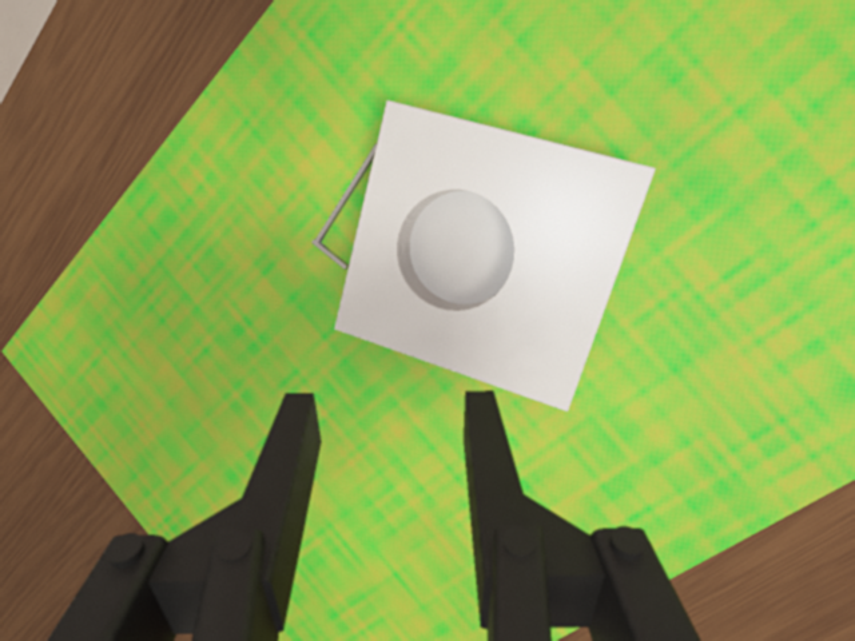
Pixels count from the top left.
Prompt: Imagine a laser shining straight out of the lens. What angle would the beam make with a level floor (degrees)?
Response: 71

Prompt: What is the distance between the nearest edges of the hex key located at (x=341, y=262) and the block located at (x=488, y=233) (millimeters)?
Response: 8

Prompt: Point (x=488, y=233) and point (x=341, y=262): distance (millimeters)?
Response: 69

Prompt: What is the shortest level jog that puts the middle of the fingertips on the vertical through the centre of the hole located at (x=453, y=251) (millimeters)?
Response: 28

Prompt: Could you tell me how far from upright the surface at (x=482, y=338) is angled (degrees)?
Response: 90

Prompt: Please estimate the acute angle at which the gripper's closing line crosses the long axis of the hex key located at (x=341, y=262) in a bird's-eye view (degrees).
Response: 53

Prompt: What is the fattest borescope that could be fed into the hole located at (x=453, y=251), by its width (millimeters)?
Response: 45

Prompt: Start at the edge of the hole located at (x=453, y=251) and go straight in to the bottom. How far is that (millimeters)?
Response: 17

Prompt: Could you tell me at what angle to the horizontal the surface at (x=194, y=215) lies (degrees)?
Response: 0

